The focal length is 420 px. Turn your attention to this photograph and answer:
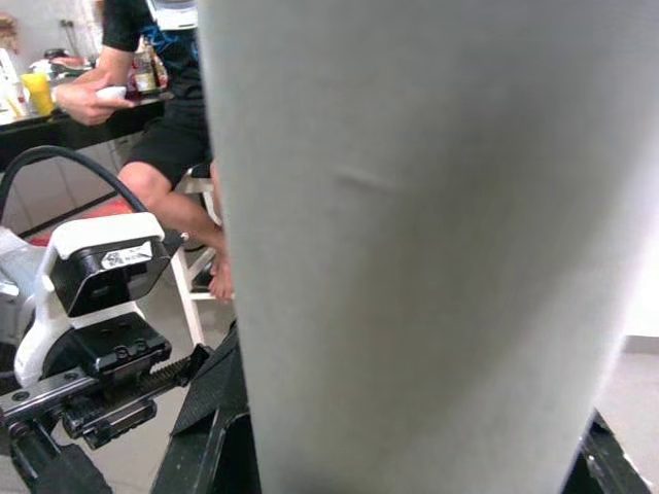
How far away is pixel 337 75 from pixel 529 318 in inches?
1.33

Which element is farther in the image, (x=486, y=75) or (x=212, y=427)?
(x=212, y=427)

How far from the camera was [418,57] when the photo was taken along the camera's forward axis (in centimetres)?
3.8

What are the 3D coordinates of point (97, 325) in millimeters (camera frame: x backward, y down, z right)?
(-216, 44, -120)

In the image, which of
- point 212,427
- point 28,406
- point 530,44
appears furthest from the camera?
point 28,406

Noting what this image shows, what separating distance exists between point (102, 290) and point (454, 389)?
193 millimetres

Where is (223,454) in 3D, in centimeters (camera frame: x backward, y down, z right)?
(-6.0, 3.1, -1.5)

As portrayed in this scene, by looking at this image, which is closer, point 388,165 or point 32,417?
point 388,165

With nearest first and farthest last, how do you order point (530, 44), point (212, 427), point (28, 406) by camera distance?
point (530, 44), point (212, 427), point (28, 406)

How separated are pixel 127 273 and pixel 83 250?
22mm

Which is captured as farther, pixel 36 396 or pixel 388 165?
pixel 36 396

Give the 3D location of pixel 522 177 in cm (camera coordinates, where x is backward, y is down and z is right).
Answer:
(-4.0, -0.6, 1.9)

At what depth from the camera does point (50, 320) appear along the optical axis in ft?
0.704

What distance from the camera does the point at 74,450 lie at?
193 mm

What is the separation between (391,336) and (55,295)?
0.701 feet

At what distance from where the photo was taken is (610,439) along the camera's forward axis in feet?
0.206

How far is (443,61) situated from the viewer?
0.123 ft

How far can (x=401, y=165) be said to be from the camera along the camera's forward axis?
1.61 inches

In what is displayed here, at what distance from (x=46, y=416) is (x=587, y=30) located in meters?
0.250

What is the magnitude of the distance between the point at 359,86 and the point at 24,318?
0.910ft

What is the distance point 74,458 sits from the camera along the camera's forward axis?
18.9 cm

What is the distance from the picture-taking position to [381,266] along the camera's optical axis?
0.149ft

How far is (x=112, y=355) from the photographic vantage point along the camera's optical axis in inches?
7.98
